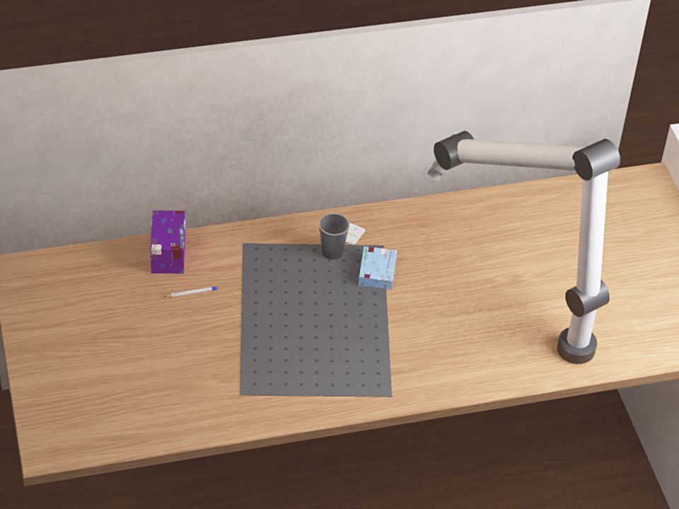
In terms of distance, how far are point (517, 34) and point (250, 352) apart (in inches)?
39.25

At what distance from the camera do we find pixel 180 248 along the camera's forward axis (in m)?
3.785

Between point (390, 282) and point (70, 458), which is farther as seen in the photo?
point (390, 282)

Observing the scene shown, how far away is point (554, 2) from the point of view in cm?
574.1

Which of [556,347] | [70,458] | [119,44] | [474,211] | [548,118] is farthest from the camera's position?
[119,44]

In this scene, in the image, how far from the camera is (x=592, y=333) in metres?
3.729

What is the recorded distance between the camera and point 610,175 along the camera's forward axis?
13.460ft

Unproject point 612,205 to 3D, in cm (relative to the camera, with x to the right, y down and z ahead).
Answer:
(60.2, -10.9, 403.7)

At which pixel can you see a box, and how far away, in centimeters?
(378, 268), 383.5 centimeters

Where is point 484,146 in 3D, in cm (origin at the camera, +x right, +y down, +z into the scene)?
(28.2, -21.0, 355.0)

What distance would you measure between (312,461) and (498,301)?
85.7 centimetres

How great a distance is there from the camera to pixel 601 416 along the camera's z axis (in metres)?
4.603

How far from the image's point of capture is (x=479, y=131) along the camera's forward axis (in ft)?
14.151

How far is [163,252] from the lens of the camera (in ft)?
12.428

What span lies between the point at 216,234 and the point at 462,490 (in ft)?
3.201

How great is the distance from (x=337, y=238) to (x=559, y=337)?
508 mm

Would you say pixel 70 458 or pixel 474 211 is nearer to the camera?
pixel 70 458

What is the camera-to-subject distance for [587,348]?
3.700 meters
